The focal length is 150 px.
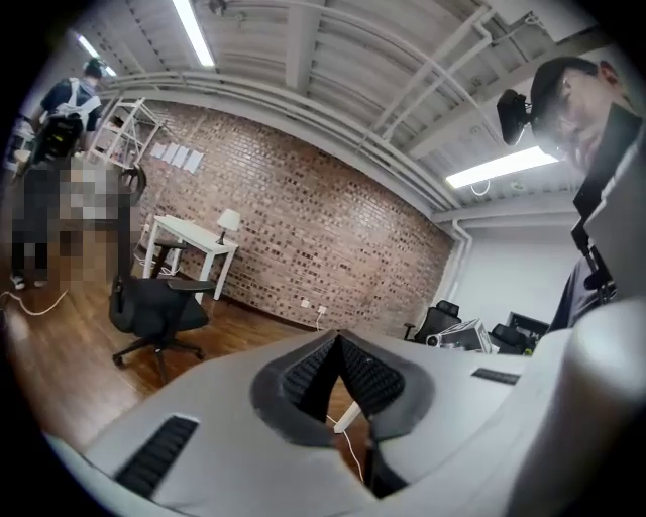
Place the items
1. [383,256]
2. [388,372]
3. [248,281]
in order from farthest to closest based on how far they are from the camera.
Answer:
[383,256] > [248,281] > [388,372]

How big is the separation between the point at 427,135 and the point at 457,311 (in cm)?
222.6

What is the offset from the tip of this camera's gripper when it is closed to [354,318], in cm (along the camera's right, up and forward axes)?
(25.4, -93.3, 200.7)

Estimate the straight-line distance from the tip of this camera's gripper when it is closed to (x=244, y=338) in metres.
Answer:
1.672

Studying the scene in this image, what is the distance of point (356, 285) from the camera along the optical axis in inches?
82.13

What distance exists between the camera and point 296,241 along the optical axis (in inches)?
71.96

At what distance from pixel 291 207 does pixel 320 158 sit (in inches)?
30.84

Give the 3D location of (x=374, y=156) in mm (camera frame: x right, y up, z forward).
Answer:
(498, 1258, 1781)

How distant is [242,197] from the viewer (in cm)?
161.7

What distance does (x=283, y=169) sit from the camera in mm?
1722

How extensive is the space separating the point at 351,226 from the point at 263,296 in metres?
1.449

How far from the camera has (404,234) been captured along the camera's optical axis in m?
2.244

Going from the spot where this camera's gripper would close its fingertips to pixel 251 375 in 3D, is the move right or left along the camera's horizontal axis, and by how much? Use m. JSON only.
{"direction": "left", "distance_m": 0.050}

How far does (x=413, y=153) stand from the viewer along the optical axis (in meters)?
1.580

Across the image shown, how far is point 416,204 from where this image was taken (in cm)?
225.6

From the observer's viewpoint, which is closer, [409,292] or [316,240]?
[316,240]

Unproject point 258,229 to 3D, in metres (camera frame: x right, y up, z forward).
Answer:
(-0.936, 0.263, 1.698)

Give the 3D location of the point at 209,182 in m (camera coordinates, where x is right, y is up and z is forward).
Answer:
(-1.595, 0.869, 1.477)

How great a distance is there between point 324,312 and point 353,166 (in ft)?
6.746

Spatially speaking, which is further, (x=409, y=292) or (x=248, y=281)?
(x=409, y=292)

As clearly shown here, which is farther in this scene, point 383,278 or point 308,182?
point 383,278

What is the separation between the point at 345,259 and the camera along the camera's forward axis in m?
2.014

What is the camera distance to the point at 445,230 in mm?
2440

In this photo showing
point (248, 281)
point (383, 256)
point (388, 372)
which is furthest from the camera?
point (383, 256)

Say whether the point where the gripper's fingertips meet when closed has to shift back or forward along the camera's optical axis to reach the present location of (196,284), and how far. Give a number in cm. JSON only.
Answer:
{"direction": "forward", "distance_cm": 45.2}

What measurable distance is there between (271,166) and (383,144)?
138.3cm

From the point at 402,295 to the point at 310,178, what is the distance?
2.223m
